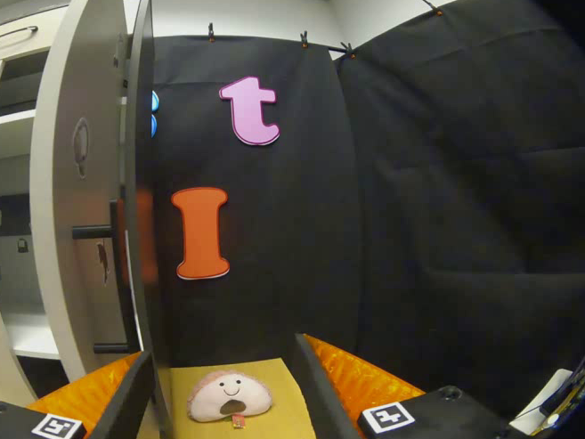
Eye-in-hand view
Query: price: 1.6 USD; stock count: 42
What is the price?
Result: 1.6 USD
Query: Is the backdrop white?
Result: No, it's black.
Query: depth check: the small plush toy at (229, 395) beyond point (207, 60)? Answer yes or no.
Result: no
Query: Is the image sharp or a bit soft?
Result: A bit soft.
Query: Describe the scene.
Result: A gripper with orange fingers and black-and-white markers points toward a smiling plush toy on a tan surface. Behind it hangs a black cloth backdrop with a pink letter t and an orange letter I. On the left are an open grey cabinet door with a dark handle and some white shelving.
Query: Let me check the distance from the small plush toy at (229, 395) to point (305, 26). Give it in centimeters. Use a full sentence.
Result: The Euclidean distance from the small plush toy at (229, 395) to point (305, 26) measures 140.6cm.
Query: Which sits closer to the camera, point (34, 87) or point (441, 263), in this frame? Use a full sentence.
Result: In the depth comparison of point (34, 87) and point (441, 263), the closer one is point (34, 87).
